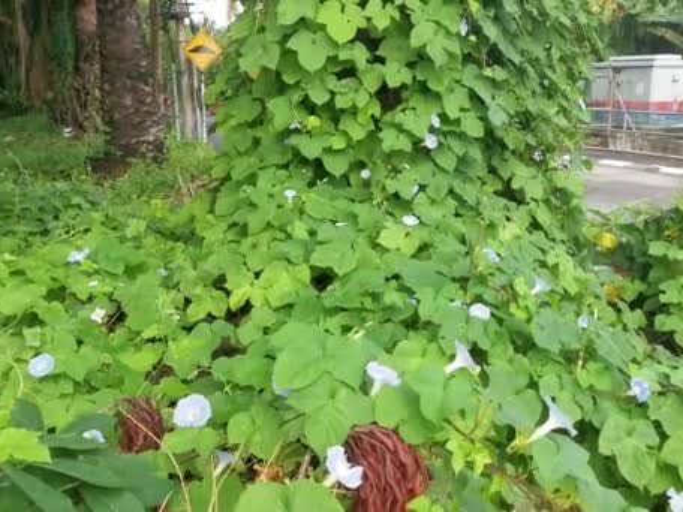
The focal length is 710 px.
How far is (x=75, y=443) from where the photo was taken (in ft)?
2.97

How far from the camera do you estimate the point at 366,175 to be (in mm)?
2118

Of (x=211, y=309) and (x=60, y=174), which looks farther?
(x=60, y=174)

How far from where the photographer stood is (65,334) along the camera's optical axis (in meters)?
1.56

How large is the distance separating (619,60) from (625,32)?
1219 centimetres

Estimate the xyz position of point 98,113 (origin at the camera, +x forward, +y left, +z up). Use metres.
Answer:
(9.09, 3.06, 1.80)

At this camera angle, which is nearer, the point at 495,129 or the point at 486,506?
the point at 486,506

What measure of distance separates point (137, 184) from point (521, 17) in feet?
9.53

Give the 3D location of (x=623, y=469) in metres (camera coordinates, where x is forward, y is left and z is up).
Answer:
(1.42, -0.57, -0.43)

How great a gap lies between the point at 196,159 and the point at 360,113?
3.72m

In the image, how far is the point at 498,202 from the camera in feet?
7.28

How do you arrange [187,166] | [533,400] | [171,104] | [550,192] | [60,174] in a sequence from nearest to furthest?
[533,400] < [550,192] < [187,166] < [60,174] < [171,104]

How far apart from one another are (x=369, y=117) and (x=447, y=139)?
0.25 meters

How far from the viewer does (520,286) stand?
155 cm

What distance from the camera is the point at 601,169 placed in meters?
12.1

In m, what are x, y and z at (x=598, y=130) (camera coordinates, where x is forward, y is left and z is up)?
(14.82, -5.43, 2.64)

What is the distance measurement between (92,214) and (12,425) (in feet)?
6.40

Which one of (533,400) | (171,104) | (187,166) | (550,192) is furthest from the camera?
(171,104)

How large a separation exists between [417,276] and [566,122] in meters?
1.25

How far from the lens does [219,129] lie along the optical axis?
88.9 inches

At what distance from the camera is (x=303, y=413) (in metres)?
1.08

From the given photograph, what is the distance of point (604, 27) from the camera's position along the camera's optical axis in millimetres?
2992
